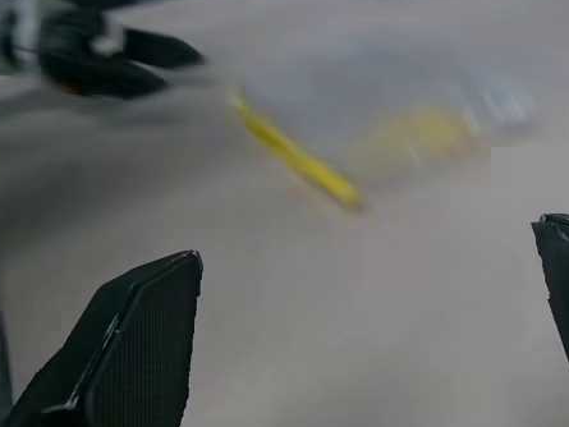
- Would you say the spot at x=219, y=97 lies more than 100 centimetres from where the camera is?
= No.
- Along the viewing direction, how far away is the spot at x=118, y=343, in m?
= 0.068
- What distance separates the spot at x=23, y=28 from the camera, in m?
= 0.390
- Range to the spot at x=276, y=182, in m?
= 0.295
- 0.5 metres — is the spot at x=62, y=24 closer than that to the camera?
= Yes.
